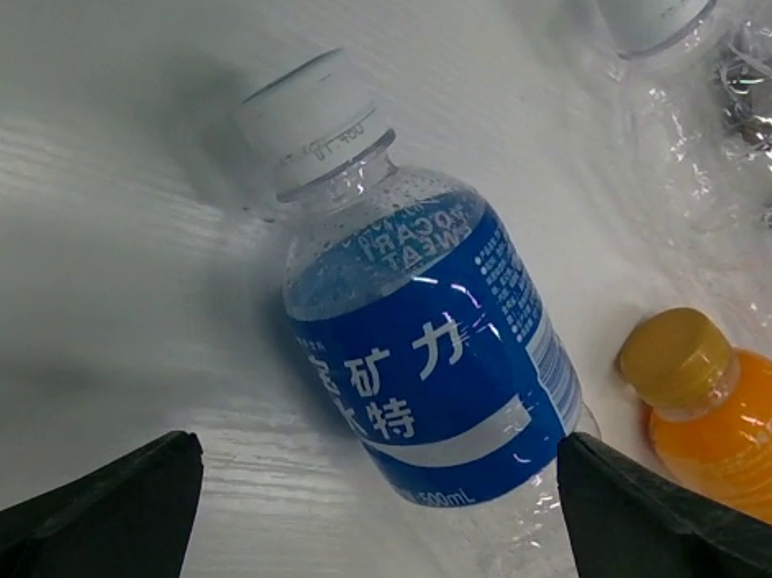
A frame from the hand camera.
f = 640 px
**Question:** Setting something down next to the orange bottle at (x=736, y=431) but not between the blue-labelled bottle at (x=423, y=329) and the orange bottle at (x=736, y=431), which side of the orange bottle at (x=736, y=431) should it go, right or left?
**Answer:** Right.

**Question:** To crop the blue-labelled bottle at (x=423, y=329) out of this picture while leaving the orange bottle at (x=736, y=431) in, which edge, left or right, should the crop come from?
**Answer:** Left.

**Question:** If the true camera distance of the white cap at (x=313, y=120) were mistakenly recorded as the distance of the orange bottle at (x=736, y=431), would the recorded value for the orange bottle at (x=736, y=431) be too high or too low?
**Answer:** Too low.

